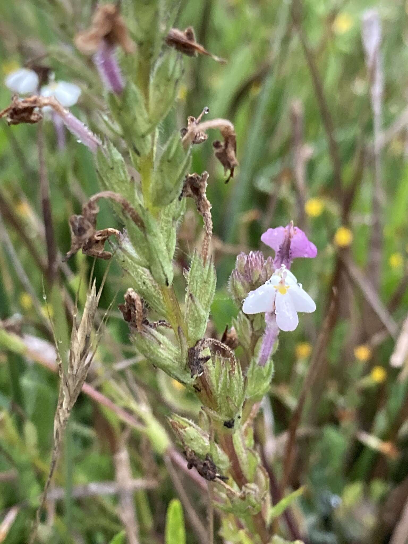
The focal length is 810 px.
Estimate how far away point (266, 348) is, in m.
0.126
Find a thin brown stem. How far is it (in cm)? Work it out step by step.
Position in the image: (307, 387)
Endpoints: (280, 488), (336, 292)
Span in the image = sqrt((336 - 280)^2 + (488 - 292)^2) = 204 px
Real span: about 3.9 cm
Depth = focal length * real span / span in the image = 810 * 3.9 / 204 = 15.5 cm
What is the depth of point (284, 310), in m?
0.117
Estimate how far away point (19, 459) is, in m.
0.181
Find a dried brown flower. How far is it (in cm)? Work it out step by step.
Position in the image: (202, 204)
Endpoints: (194, 174), (206, 260)
Span in the image = sqrt((206 - 194)^2 + (260 - 174)^2) = 87 px
Real span: about 1.3 cm
Depth = focal length * real span / span in the image = 810 * 1.3 / 87 = 12.1 cm
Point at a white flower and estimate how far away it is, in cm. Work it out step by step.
Position in the image: (280, 300)
Endpoints: (247, 296), (315, 304)
Span in the image = sqrt((315 - 247)^2 + (304 - 296)^2) = 68 px
Real span: about 1.0 cm
Depth = focal length * real span / span in the image = 810 * 1.0 / 68 = 11.9 cm
